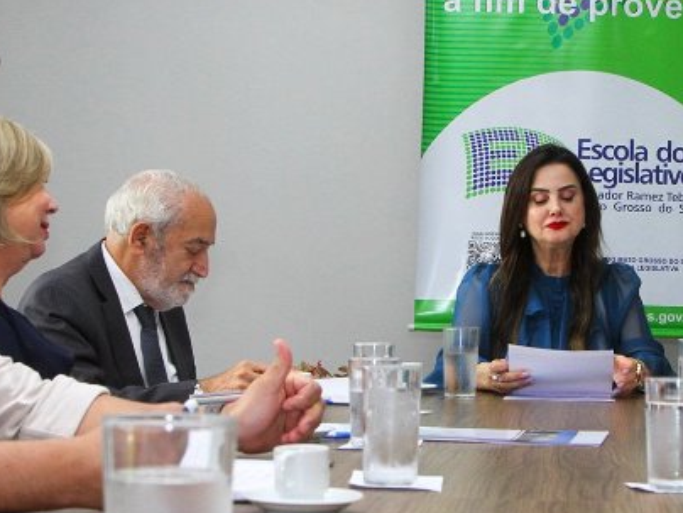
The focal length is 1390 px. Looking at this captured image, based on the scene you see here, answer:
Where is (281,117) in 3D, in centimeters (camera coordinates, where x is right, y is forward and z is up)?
(-24, 571, 56)

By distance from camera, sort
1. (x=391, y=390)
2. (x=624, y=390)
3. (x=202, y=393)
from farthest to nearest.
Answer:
(x=624, y=390)
(x=202, y=393)
(x=391, y=390)

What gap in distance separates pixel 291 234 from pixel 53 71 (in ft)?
3.88

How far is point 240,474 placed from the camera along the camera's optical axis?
1.80 metres

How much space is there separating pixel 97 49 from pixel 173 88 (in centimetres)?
35

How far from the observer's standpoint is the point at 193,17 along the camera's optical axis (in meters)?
5.76

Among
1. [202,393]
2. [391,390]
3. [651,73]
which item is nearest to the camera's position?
[391,390]

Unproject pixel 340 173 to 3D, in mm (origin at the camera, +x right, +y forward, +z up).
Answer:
(-3, 5703, 338)

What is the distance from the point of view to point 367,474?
181 cm

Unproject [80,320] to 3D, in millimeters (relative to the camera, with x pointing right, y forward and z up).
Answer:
(-657, 3538, -163)

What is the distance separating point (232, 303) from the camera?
5725 mm

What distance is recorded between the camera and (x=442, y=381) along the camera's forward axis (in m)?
3.89

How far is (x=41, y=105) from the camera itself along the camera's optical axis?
19.0 ft

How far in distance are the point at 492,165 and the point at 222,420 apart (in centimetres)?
440

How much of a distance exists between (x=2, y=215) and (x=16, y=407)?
908 millimetres

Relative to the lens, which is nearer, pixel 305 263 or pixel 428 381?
pixel 428 381

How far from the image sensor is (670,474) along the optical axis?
5.85ft

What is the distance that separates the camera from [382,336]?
18.7 ft

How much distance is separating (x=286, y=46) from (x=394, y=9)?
466 mm

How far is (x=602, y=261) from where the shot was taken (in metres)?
4.37

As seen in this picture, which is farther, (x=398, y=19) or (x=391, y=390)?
(x=398, y=19)

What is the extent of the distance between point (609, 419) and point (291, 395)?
1.01m

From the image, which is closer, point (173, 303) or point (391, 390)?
point (391, 390)
